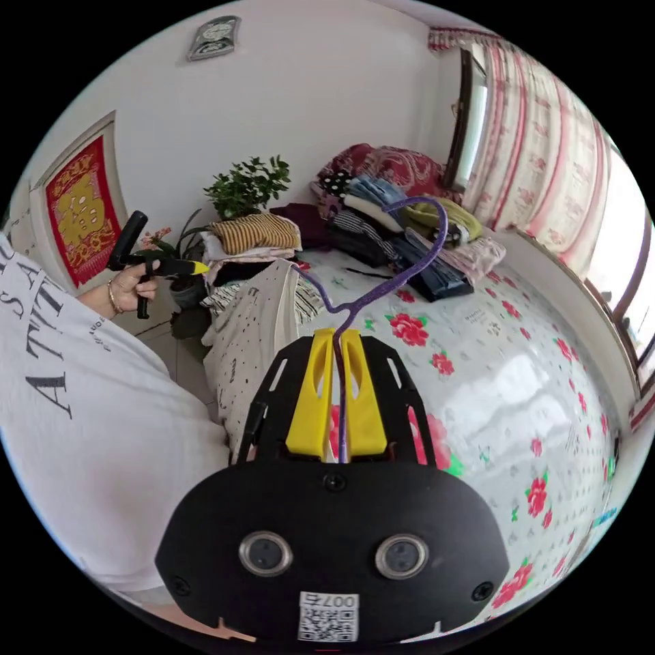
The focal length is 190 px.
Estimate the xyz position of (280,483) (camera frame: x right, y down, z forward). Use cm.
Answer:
(-1.3, 4.2, 4.3)

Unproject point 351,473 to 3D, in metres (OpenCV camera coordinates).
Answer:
(0.007, 0.040, 0.046)

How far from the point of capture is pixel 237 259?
2.004 ft

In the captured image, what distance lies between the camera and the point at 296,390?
78mm

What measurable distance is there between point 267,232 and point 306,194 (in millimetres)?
953

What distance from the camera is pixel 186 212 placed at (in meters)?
0.914

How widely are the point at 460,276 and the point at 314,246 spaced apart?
650mm

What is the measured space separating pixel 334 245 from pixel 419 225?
1.383 ft

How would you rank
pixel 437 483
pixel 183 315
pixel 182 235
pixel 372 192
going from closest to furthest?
1. pixel 437 483
2. pixel 372 192
3. pixel 182 235
4. pixel 183 315

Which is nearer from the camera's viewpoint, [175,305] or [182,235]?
[182,235]

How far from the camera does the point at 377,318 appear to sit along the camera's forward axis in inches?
24.77

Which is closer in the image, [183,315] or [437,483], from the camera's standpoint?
[437,483]

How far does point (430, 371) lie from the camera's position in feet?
1.639

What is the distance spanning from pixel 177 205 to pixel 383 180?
1.268 m

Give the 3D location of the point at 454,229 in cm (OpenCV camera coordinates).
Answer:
(42.9, -35.0, 51.2)

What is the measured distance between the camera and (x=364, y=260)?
0.859m

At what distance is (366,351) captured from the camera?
0.315ft

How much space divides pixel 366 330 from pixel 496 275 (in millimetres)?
1221

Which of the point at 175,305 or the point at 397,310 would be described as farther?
the point at 175,305

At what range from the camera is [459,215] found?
1.796 feet

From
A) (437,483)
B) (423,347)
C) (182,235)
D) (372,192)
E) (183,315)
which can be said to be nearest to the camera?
(437,483)

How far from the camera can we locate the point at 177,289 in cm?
112.1

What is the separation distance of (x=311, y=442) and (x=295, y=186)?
5.311 feet
